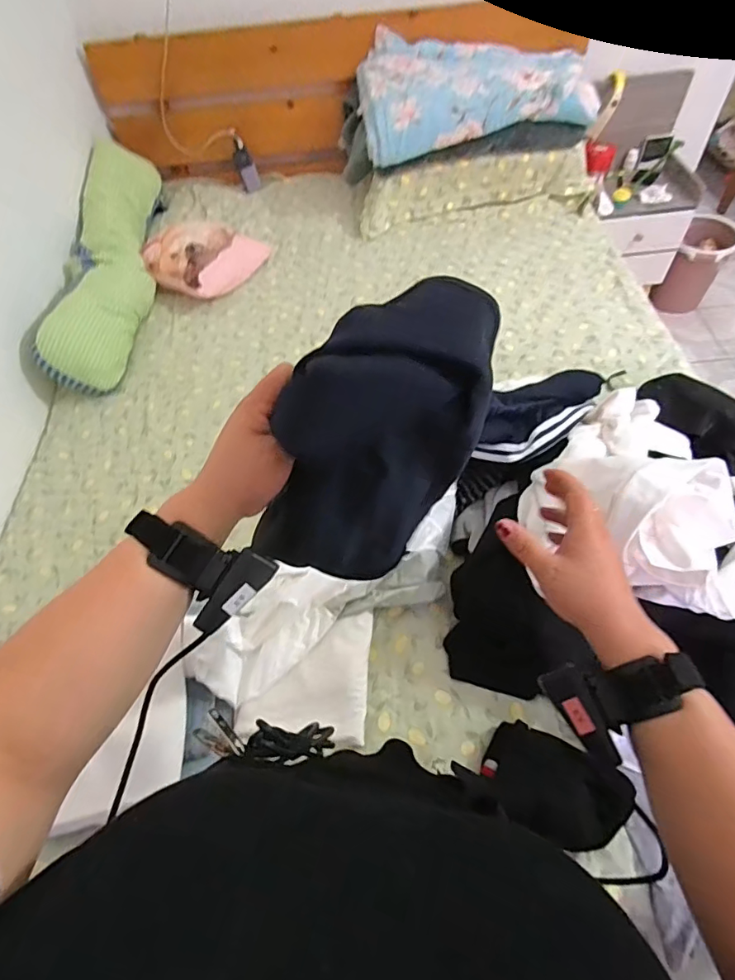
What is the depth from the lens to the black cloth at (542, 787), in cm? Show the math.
Opposite edges: (452, 764), (611, 841)
True size across the line of sight ≈ 22.5 cm
Apparent size = √((611 - 452)² + (841 - 764)²) = 177 px
Focal length ≈ 510 px
Depth = focal length × true size / apparent size = 510 × 22.5 / 177 = 64.8 cm
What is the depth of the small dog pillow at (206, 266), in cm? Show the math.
Opposite edges: (146, 242), (253, 274)
True size across the line of sight ≈ 29.8 cm
Apparent size = √((253 - 146)² + (274 - 242)²) = 112 px
Depth = focal length × true size / apparent size = 510 × 29.8 / 112 = 135.7 cm
